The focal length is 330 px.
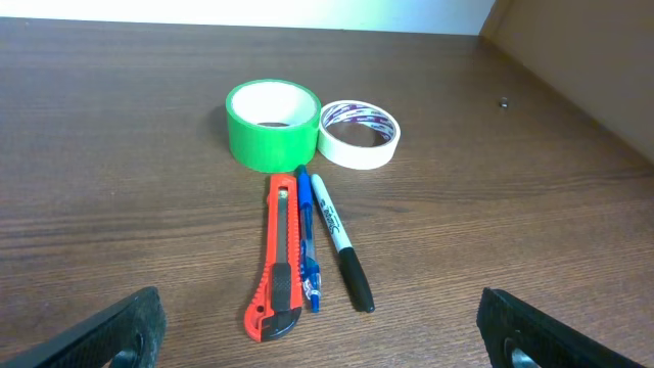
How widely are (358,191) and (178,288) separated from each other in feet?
0.57

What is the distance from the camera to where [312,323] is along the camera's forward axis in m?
0.22

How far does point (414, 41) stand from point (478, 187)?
0.38 metres

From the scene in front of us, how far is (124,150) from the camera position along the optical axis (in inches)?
12.29

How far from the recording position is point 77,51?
426 millimetres

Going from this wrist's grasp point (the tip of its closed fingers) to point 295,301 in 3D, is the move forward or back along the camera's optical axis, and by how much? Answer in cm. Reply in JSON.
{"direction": "forward", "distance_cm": 13.0}

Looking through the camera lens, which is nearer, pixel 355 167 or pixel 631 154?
pixel 355 167

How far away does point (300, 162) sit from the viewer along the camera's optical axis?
0.32m

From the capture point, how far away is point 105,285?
221 mm

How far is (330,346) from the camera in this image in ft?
0.70

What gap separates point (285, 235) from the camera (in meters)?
0.27

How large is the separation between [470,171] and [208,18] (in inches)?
18.30

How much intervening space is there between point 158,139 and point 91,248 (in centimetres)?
12.9

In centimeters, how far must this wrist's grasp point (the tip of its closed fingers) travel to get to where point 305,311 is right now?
14.4

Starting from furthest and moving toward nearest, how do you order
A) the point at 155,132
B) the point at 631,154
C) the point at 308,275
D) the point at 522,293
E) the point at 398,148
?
the point at 631,154 → the point at 398,148 → the point at 155,132 → the point at 522,293 → the point at 308,275

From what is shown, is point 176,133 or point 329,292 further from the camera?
point 176,133

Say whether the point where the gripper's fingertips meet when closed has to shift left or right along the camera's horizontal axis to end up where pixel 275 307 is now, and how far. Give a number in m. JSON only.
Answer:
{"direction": "left", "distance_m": 0.032}

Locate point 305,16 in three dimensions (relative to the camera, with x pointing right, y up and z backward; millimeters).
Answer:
(-33, 288, -574)

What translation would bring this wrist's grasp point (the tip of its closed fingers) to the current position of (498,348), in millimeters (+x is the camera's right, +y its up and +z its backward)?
(45, -8, 9)

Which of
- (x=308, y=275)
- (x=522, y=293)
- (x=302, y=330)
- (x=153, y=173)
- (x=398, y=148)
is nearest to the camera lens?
(x=302, y=330)

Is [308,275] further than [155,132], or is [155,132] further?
[155,132]

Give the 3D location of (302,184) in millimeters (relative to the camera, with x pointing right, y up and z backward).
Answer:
(-19, -2, -299)

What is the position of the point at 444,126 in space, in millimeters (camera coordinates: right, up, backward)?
(152, 72, -419)

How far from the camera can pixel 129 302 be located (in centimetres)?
8.0

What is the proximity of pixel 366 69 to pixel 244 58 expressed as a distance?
180 millimetres

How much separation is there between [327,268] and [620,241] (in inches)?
11.50

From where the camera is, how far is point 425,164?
360mm
